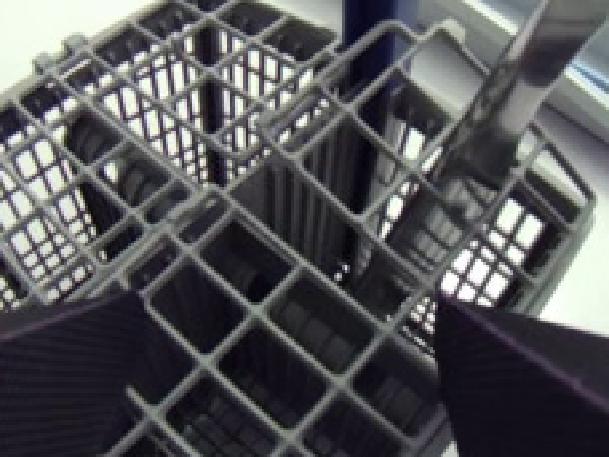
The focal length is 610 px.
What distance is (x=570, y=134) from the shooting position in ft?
1.061

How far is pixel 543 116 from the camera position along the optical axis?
1.079 feet

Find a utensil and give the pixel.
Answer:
[548,12]

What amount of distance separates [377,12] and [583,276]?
0.187 meters

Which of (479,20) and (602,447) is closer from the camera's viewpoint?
(602,447)

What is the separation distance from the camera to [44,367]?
0.077 metres

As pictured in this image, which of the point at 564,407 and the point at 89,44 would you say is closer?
the point at 564,407

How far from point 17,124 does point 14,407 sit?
0.115 m

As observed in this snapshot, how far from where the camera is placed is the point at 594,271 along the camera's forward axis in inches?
10.77

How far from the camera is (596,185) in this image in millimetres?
304

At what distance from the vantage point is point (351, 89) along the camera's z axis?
16.1 centimetres

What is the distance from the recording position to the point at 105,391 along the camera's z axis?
3.86 inches

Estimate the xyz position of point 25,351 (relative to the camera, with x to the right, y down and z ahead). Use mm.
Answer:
(-36, 17, 72)

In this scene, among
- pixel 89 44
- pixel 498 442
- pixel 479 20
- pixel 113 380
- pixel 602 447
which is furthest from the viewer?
pixel 479 20

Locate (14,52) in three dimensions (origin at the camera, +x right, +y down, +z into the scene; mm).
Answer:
(-187, -108, 344)

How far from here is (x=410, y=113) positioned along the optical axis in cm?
16.3

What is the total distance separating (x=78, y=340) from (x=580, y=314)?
0.238 m
